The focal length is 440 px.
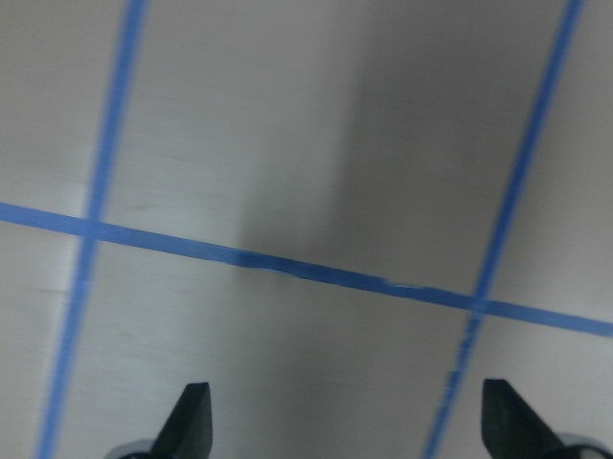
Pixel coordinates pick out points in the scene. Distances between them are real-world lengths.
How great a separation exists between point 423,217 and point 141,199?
169mm

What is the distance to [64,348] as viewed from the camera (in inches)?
10.20

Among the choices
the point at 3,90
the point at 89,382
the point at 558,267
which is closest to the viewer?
the point at 3,90

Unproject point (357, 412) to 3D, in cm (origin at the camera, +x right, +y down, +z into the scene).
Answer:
(3.2, 12.1, 29.5)

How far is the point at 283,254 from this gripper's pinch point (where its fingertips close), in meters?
0.120

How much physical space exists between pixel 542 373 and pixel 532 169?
0.144 metres

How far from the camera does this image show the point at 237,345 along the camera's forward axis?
0.900ft

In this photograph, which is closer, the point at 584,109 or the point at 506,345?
the point at 584,109

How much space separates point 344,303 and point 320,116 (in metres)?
0.116

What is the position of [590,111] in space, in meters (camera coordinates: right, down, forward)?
(0.178, -0.076, 0.281)

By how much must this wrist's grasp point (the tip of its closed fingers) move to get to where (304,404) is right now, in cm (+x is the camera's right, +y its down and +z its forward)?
(-1.6, 5.6, 12.8)

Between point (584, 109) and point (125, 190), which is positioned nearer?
point (125, 190)

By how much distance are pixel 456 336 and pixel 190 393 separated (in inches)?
8.27

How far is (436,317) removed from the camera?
29.1 cm

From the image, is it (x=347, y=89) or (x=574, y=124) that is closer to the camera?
(x=347, y=89)

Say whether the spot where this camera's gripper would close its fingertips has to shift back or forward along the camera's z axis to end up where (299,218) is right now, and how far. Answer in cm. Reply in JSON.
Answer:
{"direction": "forward", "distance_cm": 10.6}

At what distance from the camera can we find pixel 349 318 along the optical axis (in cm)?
28.2

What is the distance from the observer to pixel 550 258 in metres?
0.296

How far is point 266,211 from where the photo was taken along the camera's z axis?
262 mm

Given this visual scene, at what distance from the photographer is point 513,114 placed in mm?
274

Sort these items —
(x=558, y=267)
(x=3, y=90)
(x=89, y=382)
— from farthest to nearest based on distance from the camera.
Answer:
(x=558, y=267), (x=89, y=382), (x=3, y=90)

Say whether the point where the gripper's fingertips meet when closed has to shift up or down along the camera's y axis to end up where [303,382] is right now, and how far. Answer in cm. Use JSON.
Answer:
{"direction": "down", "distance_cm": 4.0}

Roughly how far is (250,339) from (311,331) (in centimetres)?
3.9

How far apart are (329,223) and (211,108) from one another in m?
0.095

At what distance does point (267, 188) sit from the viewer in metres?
0.260

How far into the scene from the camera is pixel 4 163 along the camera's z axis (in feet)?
0.776

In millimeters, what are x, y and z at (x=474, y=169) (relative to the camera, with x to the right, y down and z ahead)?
(103, -38, 276)
